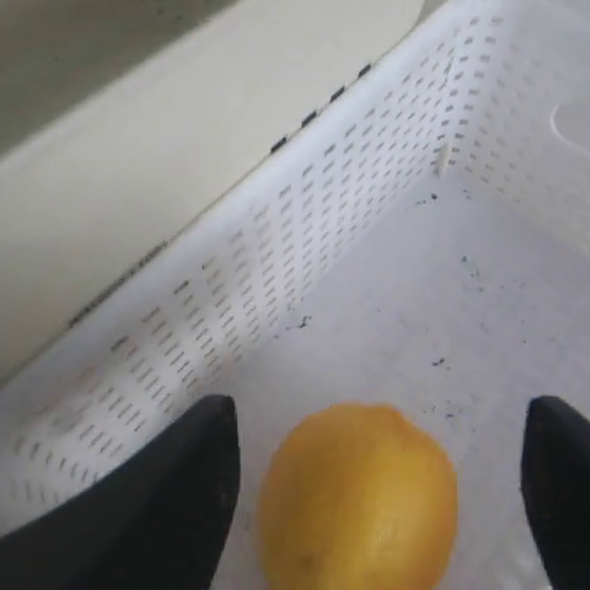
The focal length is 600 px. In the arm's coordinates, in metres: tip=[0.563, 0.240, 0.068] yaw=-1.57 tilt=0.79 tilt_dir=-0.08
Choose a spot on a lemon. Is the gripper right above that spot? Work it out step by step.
Lemon: at (358, 504)
Spot straight below the gripper: (365, 469)
Gap right in the picture: about -0.002 m
Gap up in the picture: about -0.008 m
Picture right, in the arm's axes = (cos(yaw), sin(yaw)) = (cos(-1.57), sin(-1.57)) = (0.001, -1.000)
Picture up, in the arm's axes = (-sin(yaw), cos(yaw)) = (1.000, 0.001)
Move = gap right * picture right + gap up * picture up = -0.002 * (0.001, -1.000) + (-0.008) * (1.000, 0.001) = (-0.008, 0.002) m
Goal = tip + move = (0.563, 0.240) + (-0.008, 0.002) = (0.555, 0.242) m
Distance to move = sqrt((-0.008)^2 + 0.002^2) = 0.008 m
Lined up (within 0.02 m)? 0.008 < 0.02, so yes
